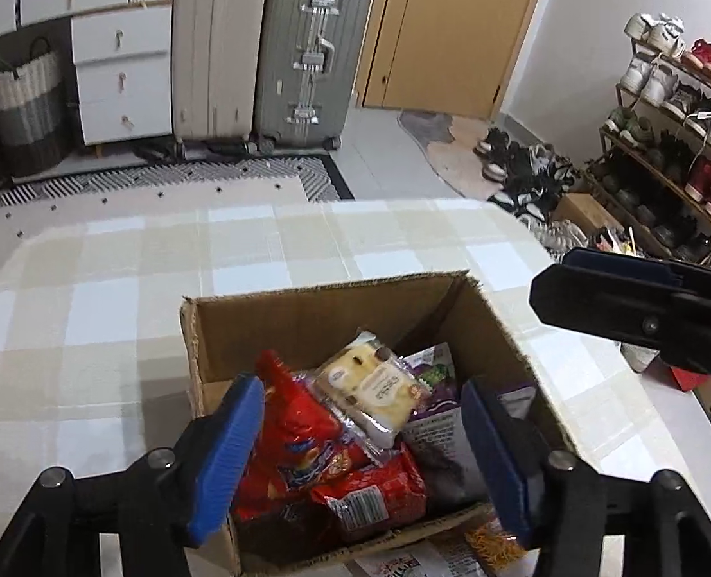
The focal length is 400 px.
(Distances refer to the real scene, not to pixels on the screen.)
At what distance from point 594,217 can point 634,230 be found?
0.976ft

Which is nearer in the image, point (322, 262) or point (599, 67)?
point (322, 262)

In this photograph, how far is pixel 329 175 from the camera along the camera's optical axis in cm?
159.4

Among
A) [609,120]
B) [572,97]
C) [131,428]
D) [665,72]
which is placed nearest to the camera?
[131,428]

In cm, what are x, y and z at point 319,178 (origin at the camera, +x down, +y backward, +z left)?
(-45.7, -159.4, 15.1)

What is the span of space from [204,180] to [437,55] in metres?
1.575

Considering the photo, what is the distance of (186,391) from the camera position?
0.334 metres

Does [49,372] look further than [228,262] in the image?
No

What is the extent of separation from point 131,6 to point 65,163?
835mm

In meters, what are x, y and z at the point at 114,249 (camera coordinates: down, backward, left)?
(-0.048, -0.432, 0.307)

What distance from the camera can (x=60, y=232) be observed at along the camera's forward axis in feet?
1.409

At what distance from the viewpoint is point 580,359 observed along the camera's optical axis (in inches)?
17.60

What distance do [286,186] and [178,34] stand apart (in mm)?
778

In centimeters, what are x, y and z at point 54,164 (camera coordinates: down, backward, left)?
(-58.1, -139.7, 144.2)

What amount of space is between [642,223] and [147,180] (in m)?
2.270

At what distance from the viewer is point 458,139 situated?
212.2 centimetres

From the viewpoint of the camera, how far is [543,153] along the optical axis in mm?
1955

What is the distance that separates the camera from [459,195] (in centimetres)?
168.0

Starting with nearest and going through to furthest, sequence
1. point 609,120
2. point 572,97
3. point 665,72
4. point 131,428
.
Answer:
point 131,428
point 665,72
point 609,120
point 572,97

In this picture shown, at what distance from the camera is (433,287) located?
33.4 centimetres

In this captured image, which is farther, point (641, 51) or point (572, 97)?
point (572, 97)

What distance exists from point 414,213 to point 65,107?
1699 mm

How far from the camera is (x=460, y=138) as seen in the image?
7.026ft
